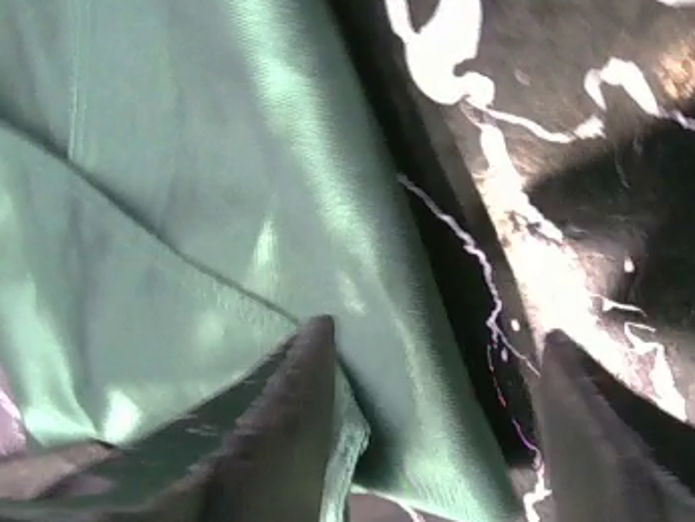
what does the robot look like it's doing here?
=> It seems to be handling or folding a piece of cloth on a marbled surface.
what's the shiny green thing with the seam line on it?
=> a piece of satiny fabric
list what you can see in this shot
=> A shiny green cloth, a black surface with white and brownish marbling, and two dark gripper fingers.
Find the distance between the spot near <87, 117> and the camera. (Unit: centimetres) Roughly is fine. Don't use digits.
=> Twenty-five centimetres
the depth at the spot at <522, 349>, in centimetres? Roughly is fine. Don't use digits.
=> Seventeen centimetres
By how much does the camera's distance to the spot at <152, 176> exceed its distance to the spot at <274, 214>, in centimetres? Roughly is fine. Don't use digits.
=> Four centimetres
